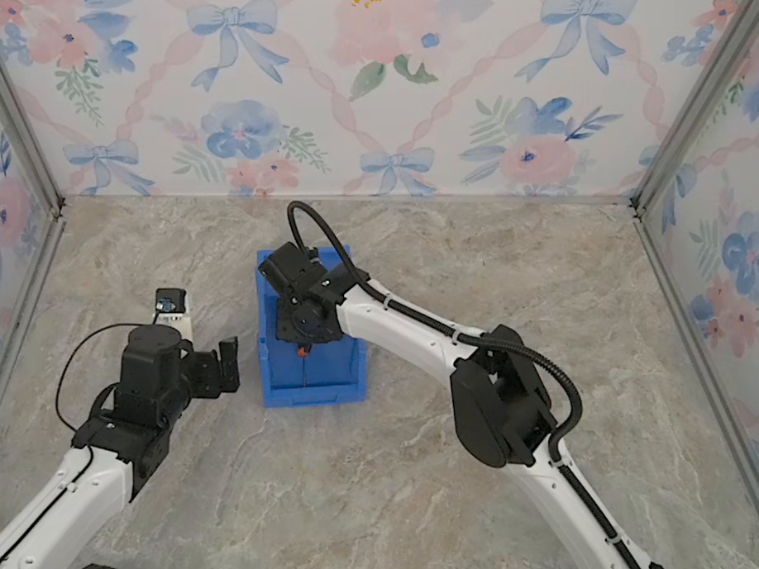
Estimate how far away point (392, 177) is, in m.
1.225
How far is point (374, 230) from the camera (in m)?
1.183
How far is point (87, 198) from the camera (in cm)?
123.7
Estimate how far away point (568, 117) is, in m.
1.116
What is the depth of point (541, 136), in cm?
114.2
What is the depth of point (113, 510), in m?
0.572
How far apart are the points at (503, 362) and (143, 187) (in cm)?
83.7
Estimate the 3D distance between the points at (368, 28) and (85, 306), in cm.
66.4
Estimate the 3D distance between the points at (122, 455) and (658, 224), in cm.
109.6
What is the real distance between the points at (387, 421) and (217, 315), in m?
0.336
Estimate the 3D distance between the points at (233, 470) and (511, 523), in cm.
39.4
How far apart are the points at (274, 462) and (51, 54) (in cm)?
74.3
